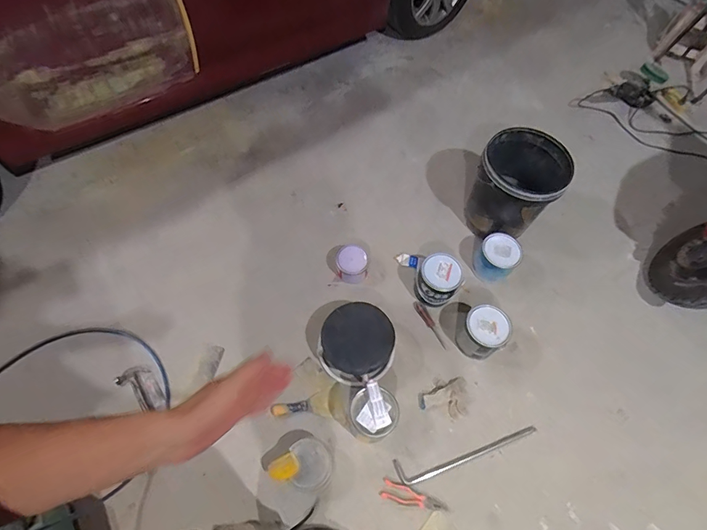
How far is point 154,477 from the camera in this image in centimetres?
121.8

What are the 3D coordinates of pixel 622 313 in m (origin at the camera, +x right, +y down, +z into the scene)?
(0.998, 0.182, 1.482)

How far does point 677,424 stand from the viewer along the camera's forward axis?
132.4 cm

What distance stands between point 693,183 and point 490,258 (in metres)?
1.139

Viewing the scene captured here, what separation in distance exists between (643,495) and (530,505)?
374 mm

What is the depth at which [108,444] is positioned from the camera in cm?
36.3

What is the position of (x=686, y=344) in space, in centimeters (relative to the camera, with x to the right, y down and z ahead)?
(118.4, 28.3, 141.6)

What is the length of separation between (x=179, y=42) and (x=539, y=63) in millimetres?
1778

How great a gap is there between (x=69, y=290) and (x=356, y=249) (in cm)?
105.5

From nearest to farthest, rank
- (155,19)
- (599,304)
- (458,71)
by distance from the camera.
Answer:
(155,19)
(599,304)
(458,71)

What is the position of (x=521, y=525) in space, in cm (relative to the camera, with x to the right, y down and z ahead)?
(49.9, 77.5, 118.4)

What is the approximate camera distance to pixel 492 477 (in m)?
1.245

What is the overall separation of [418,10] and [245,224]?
148.3cm

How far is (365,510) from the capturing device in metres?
1.212

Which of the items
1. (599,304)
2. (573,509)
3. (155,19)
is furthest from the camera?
(599,304)

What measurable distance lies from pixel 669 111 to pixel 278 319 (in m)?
2.218

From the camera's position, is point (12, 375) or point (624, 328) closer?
point (12, 375)

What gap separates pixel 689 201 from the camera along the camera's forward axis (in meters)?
1.772

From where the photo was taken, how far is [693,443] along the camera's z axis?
1.303 m

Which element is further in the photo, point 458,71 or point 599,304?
point 458,71

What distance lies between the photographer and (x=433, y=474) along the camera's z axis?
1258 millimetres

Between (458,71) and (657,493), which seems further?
(458,71)

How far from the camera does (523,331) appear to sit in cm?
147.4
